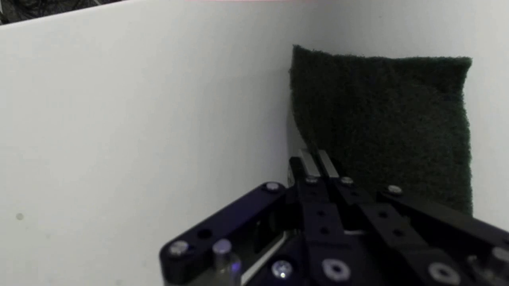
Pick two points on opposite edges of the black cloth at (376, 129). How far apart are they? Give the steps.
Real size: about 11.3 cm
Edges: (296, 124), (470, 136)
Size in the image = sqrt((470 - 296)^2 + (136 - 124)^2) = 174 px
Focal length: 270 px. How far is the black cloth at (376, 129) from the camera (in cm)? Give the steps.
Depth = focal length * real size / size in the image = 270 * 11.3 / 174 = 17.5 cm
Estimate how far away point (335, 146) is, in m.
0.179
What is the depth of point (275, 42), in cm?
18.3
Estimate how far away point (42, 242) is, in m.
0.180
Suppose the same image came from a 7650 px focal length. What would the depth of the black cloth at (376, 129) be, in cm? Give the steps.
Depth = focal length * real size / size in the image = 7650 * 11.3 / 174 = 496.8 cm
